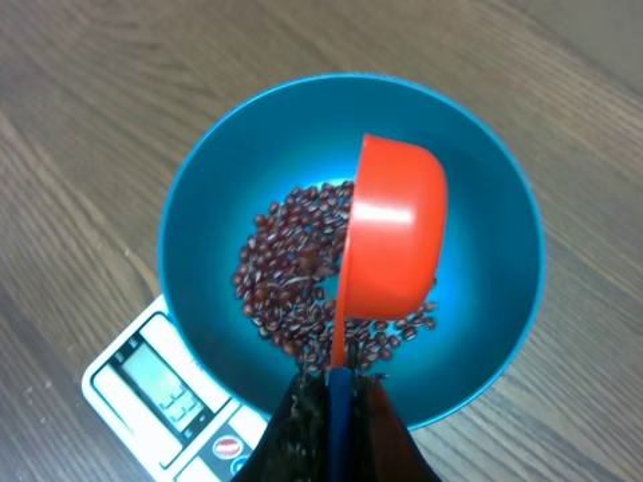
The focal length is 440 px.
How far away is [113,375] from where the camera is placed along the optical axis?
25.4 cm

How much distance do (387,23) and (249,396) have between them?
1.071 feet

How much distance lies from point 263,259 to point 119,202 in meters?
0.130

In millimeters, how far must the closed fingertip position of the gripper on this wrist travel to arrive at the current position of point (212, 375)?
91

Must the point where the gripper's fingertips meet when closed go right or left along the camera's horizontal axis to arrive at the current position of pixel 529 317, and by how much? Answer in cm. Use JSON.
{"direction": "right", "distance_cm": 7.9}

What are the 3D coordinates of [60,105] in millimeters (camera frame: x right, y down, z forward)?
(-196, -103, 340)

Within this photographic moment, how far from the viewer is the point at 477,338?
0.207 metres

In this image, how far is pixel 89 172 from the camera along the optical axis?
320 millimetres

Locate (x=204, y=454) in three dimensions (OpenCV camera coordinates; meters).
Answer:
(-0.063, 0.115, 0.238)

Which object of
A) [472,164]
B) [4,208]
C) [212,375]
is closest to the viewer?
[212,375]

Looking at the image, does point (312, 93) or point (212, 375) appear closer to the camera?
point (212, 375)

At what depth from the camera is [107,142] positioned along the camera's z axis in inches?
12.92

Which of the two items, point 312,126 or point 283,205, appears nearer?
point 312,126

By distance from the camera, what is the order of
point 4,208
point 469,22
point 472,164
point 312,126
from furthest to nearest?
point 469,22 > point 4,208 > point 312,126 > point 472,164

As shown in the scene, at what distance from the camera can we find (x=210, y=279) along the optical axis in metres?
0.225

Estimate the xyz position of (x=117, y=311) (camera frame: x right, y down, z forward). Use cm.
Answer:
(-12.9, 4.5, 28.4)

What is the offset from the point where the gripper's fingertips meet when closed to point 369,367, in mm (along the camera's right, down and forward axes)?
(19, 33, 135)

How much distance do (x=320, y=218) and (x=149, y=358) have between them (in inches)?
4.99

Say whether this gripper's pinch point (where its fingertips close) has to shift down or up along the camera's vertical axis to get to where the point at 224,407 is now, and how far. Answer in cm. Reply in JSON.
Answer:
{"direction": "down", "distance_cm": 5.7}

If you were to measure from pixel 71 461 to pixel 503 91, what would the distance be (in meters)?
0.389

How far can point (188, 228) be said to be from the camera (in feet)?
0.688

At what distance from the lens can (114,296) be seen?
287 millimetres

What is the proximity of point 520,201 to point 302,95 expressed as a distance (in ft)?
0.390

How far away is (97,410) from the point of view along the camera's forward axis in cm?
26.4

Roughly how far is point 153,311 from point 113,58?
220 mm

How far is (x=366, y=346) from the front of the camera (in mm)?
233
